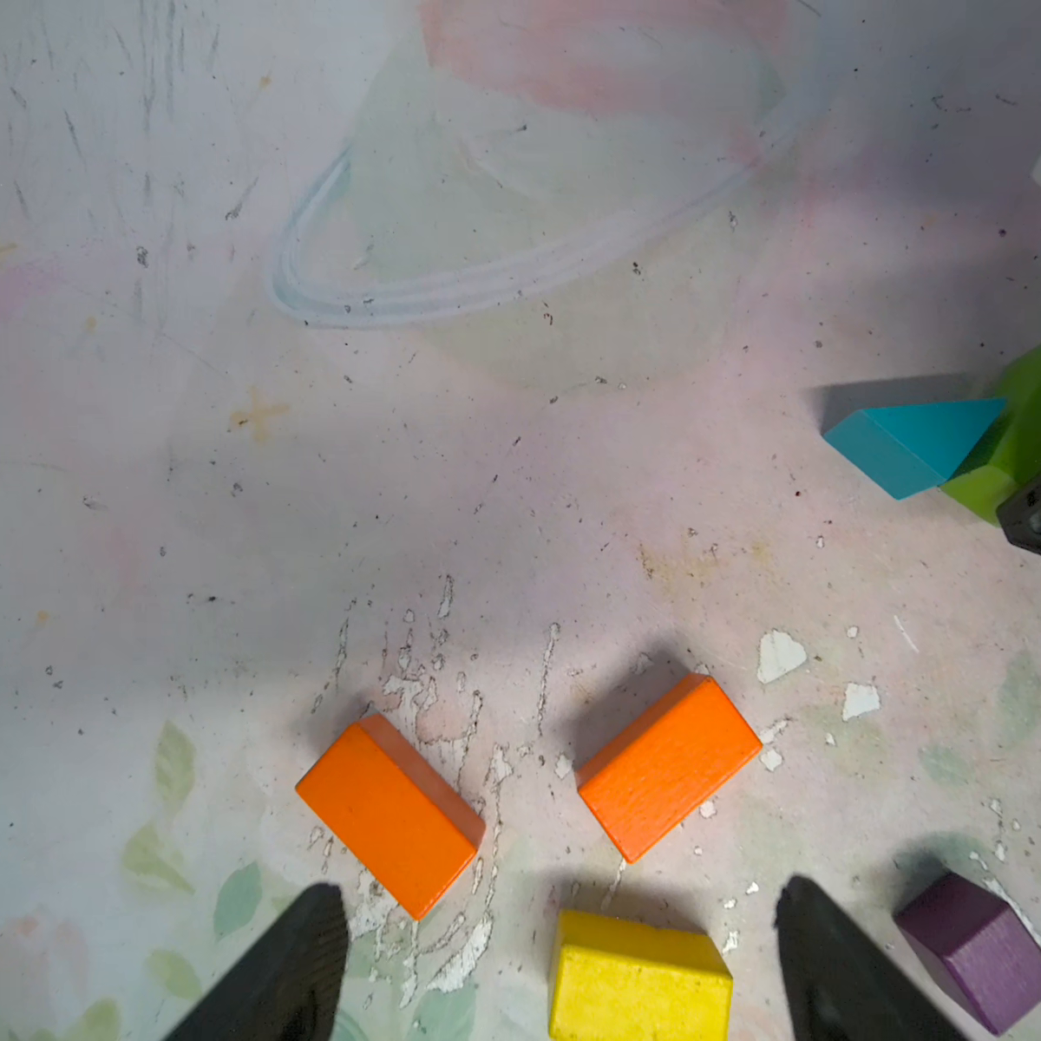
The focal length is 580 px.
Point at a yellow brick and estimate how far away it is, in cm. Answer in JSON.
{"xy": [635, 978], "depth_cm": 19.0}
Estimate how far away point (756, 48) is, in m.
0.259
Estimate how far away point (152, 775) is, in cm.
22.3
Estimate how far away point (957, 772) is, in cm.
22.5
